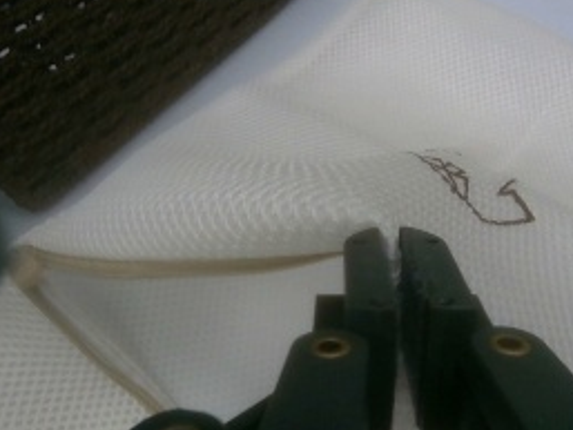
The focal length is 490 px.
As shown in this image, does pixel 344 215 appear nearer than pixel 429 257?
No

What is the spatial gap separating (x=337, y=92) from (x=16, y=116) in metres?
0.161

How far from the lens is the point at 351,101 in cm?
28.0

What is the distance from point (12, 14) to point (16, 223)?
10.1cm

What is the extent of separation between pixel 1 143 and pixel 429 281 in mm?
217

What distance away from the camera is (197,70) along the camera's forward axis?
295mm

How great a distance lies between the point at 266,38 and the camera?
314 mm

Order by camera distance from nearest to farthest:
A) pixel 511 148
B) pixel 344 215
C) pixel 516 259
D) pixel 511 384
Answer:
pixel 511 384 < pixel 344 215 < pixel 516 259 < pixel 511 148

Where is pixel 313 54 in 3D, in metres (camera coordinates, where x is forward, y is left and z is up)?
(0.301, -0.017, 0.098)

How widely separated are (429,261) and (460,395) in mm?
25

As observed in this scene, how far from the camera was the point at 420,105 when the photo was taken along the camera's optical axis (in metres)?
0.271

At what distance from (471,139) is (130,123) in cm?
18.6

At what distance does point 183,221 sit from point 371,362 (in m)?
0.092

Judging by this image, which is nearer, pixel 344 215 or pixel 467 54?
pixel 344 215

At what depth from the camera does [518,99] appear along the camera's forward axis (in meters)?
0.261

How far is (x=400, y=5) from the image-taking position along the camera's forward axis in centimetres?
30.8

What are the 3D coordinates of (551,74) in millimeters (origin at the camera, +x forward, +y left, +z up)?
(265, -153, 81)

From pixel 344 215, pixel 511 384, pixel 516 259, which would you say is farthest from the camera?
pixel 516 259

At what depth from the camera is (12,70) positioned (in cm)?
22.1

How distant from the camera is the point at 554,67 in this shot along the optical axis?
267 mm

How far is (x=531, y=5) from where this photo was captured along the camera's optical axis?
29.2 cm

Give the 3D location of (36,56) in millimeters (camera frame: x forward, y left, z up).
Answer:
(226, 107, 68)

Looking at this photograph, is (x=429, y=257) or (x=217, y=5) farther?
(x=217, y=5)
